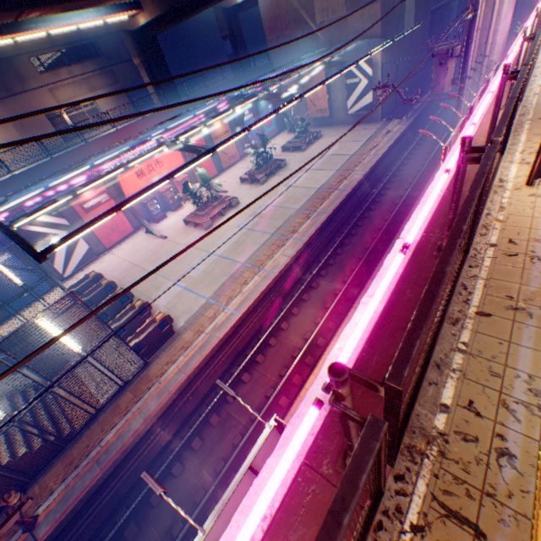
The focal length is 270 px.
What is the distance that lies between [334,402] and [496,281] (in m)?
4.06

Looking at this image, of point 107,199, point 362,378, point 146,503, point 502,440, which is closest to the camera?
point 362,378

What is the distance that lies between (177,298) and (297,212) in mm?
9733

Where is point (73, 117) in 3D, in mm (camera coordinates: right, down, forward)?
(-26088, -20366, 35906)

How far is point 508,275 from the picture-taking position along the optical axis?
3.92m

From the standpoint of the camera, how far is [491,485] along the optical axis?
241 cm

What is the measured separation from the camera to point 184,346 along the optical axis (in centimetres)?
1250

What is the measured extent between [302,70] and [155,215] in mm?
16313

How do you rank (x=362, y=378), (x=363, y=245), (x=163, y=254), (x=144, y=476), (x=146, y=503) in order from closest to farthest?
(x=362, y=378) < (x=144, y=476) < (x=146, y=503) < (x=363, y=245) < (x=163, y=254)

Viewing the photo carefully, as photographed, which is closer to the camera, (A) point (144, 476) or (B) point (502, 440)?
(B) point (502, 440)

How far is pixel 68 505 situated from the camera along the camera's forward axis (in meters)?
8.81

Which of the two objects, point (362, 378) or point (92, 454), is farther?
point (92, 454)

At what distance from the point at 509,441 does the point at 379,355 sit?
1.54m

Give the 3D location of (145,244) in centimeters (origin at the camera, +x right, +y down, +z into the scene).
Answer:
(-973, -201, 2111)

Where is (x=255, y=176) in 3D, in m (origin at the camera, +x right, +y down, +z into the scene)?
(-1.31, -8.37, 24.03)

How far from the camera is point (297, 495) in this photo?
1.90 m

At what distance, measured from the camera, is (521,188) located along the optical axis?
17.2ft

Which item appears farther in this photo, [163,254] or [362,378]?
[163,254]

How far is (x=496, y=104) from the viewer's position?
393 centimetres

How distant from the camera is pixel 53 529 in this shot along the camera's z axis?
8445 mm

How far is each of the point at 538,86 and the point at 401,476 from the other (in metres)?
12.4

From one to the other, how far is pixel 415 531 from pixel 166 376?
11.1 metres

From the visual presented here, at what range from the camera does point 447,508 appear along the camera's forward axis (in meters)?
2.37
